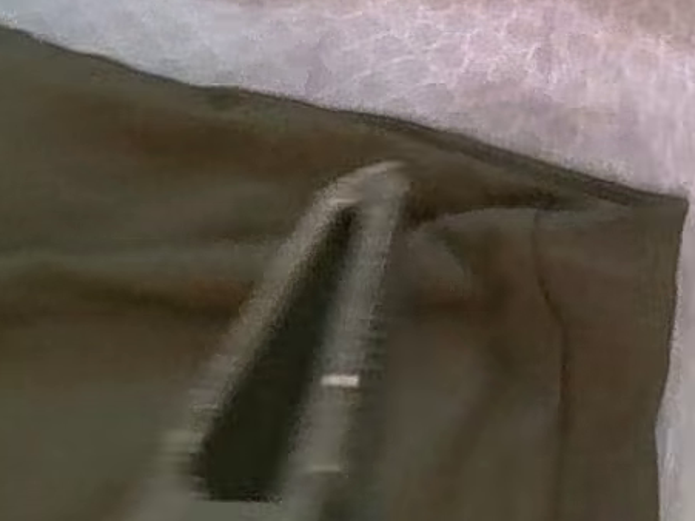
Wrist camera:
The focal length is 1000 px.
Not the pixel distance, the real one: how far is the garment at <506, 364> from the surface at <182, 130>?
(A) 13 cm
(B) 38 cm
(C) 8 cm
(D) 22 cm
C
Not the pixel distance, the real one: how far is the surface at <459, 239> from the surface at <205, 219>?
(A) 5 cm
(B) 13 cm
(C) 10 cm
(D) 7 cm
A
Not the pixel distance, the real one: how far is the surface at <356, 141> from the surface at <288, 51>?
(A) 1 cm
(B) 3 cm
B
Not the pixel distance, the real one: how far is the surface at <396, 8> from the surface at <496, 147>?
(A) 2 cm
(B) 4 cm
B
Depth reading at the garment at <506, 364>?
(A) 29 cm
(B) 18 cm
(C) 48 cm
B
Depth estimate for the surface at <496, 147>, please.
(A) 36 cm
(B) 20 cm
B
How far into the scene is the surface at <356, 141>, counting from the camera?
(A) 20 cm
(B) 38 cm
A
Please determine whether the surface at <288, 51> is closer to the camera than the surface at <459, 239>.
(A) No
(B) Yes
A
